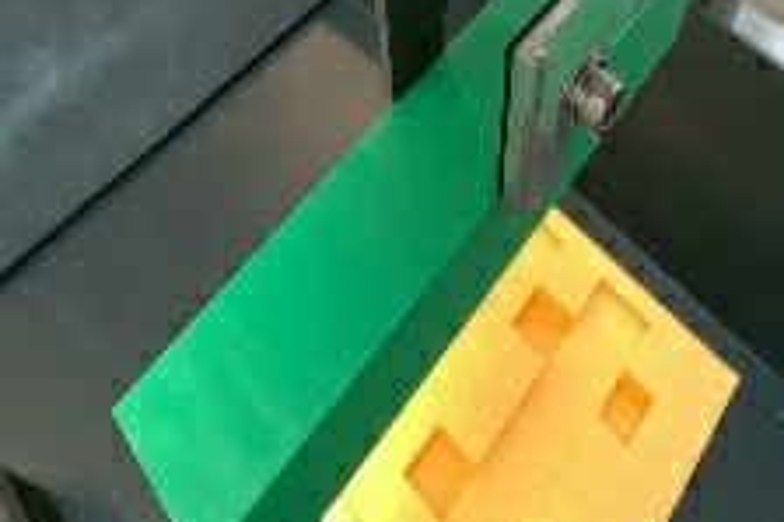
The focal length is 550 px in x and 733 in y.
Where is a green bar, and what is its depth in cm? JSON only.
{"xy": [246, 429], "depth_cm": 11.4}
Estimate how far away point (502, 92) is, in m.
0.150
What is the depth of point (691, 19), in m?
0.322
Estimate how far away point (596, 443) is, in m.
0.336
